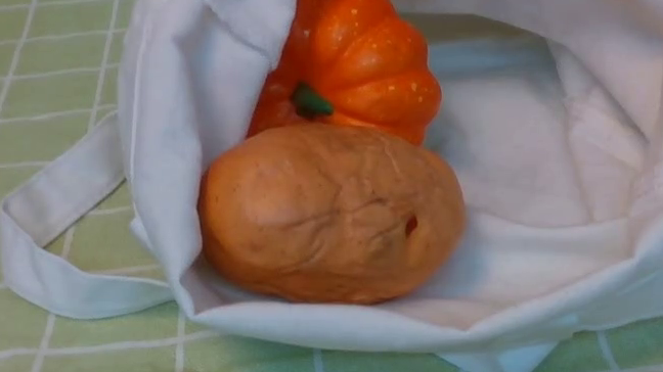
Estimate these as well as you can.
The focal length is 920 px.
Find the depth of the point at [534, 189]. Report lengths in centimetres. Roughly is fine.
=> Estimated at 35 centimetres.
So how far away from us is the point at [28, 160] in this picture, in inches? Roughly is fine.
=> That's 16 inches.
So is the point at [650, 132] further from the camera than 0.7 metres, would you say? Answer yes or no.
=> No.
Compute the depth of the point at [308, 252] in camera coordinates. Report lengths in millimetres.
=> 263 millimetres, roughly.
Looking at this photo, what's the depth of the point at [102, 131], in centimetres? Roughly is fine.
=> About 40 centimetres.
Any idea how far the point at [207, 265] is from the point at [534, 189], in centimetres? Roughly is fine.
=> My estimate is 13 centimetres.
